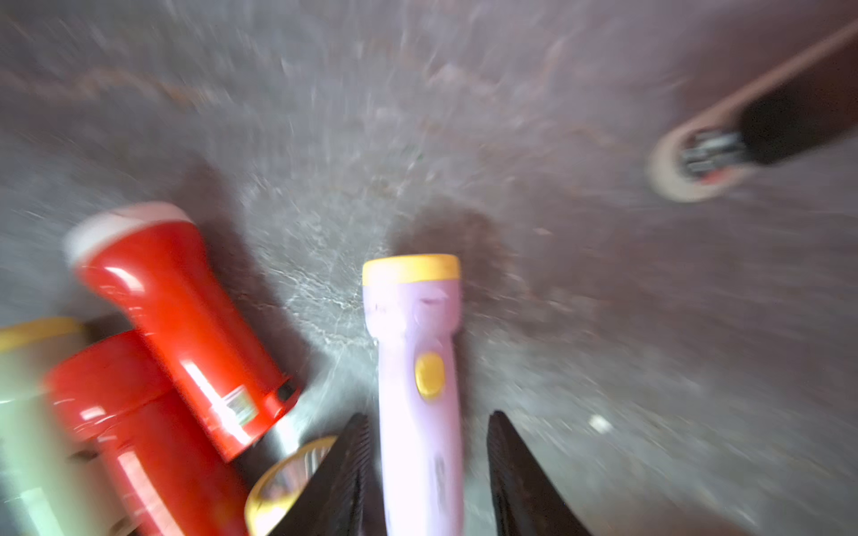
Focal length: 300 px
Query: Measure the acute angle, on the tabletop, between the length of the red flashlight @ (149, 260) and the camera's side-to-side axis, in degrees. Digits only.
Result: 56
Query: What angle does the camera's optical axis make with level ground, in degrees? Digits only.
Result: 86
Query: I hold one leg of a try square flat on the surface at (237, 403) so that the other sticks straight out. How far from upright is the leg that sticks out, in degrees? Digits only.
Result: 9
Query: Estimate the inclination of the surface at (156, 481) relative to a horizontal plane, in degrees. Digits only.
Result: 12
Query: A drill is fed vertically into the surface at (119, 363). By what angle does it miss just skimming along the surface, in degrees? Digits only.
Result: 51
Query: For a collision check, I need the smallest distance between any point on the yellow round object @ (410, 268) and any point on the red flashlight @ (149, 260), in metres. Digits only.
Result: 0.062
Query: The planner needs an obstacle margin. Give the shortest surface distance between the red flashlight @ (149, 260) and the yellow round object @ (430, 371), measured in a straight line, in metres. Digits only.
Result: 0.066
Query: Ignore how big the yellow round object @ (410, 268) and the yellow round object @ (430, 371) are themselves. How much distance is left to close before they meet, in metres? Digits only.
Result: 0.028
